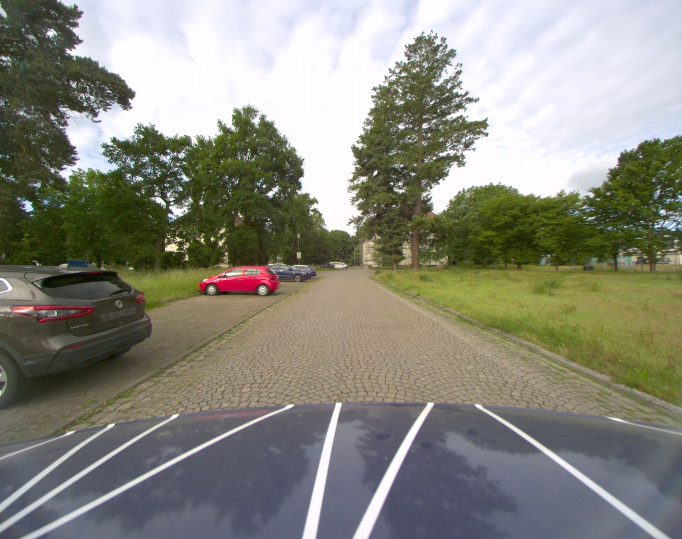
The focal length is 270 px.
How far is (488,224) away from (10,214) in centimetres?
4889

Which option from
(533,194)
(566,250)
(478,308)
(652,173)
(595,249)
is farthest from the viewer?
(533,194)

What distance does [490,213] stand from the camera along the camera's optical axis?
38.6 metres

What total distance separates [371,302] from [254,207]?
3228 cm

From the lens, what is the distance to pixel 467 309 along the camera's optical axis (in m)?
8.60

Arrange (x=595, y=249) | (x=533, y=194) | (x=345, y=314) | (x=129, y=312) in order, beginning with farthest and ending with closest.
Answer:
(x=533, y=194)
(x=595, y=249)
(x=345, y=314)
(x=129, y=312)

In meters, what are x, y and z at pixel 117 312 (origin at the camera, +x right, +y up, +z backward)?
(-3.15, -0.61, -3.81)

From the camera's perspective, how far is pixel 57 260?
39.8m

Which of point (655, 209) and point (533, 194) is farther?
point (533, 194)

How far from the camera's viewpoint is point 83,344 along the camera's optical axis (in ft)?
11.0

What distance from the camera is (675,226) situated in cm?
2236

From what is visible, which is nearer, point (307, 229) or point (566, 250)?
point (566, 250)

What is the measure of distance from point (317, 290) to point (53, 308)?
13.1 meters

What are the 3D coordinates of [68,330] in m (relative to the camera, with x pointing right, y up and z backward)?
(-3.20, -0.71, -3.18)

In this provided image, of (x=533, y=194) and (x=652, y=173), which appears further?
(x=533, y=194)

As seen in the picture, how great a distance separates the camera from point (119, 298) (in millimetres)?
4126

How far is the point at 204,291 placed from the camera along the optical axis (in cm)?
1329

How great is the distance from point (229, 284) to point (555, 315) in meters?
12.6

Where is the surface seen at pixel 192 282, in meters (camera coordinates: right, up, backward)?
(-8.12, -0.69, -14.80)

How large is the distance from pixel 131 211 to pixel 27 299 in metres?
34.2

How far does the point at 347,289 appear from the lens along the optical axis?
16.1 meters

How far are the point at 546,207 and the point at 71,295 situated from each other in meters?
43.0

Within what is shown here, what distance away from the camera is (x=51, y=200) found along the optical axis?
38841mm
